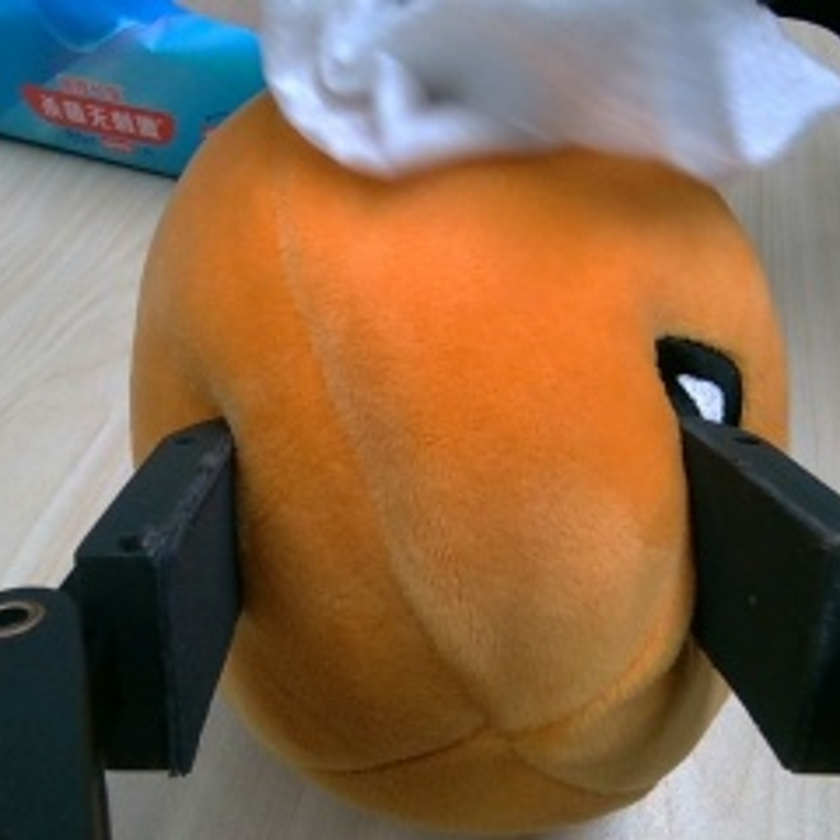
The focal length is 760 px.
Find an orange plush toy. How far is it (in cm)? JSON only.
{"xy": [428, 320], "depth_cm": 7.6}
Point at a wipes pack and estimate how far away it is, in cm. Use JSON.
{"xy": [106, 78], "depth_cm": 25.1}
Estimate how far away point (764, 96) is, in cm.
9.9
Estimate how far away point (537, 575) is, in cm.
7.4
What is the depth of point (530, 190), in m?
0.084
